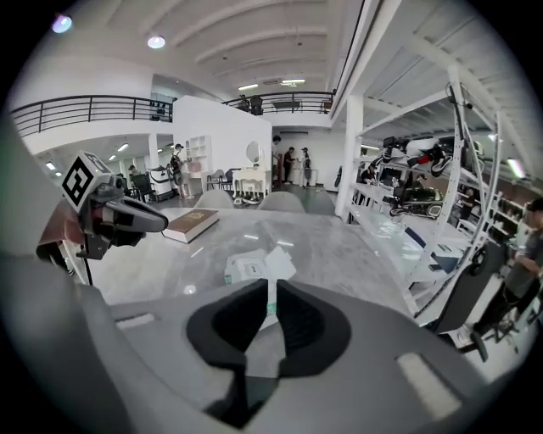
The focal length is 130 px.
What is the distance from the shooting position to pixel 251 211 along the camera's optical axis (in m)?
0.746

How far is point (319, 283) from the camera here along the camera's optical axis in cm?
29.7

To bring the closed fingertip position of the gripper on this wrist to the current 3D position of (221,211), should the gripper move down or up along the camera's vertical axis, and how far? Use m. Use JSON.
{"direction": "up", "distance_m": 0.080}

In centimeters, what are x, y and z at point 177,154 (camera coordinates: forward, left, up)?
(365.8, 332.0, 217.0)

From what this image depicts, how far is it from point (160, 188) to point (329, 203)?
5.269 meters

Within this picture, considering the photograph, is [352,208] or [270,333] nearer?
[270,333]

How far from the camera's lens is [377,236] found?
1287 millimetres

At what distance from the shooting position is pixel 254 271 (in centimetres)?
28.5

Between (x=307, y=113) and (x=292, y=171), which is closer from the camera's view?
(x=307, y=113)

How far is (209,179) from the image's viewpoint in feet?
13.099

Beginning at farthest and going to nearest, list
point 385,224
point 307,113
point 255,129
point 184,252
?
point 307,113, point 255,129, point 385,224, point 184,252

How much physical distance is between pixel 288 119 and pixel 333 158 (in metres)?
2.645

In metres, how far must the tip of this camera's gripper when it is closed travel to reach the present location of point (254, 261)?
0.217

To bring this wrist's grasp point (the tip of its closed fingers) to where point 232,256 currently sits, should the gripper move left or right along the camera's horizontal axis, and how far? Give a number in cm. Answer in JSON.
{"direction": "left", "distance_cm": 10.2}

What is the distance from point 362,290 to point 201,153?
4949 millimetres

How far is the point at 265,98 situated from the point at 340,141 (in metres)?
3.809

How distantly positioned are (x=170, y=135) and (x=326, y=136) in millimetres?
6605

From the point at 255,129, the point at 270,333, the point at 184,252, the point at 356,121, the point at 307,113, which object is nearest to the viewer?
the point at 270,333

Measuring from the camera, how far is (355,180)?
2192 millimetres

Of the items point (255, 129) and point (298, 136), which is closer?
point (255, 129)

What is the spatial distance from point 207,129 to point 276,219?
181.99 inches

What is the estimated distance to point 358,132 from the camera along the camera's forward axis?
1.827m

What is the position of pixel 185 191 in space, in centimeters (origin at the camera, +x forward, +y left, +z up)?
(396.7, 304.7, 87.9)

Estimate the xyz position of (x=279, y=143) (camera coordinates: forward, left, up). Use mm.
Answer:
(5458, -362, 3364)

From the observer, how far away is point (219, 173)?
395.3cm

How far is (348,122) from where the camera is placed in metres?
1.891

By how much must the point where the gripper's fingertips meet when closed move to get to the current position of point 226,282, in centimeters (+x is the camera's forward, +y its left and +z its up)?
(18.2, 10.7, -11.5)
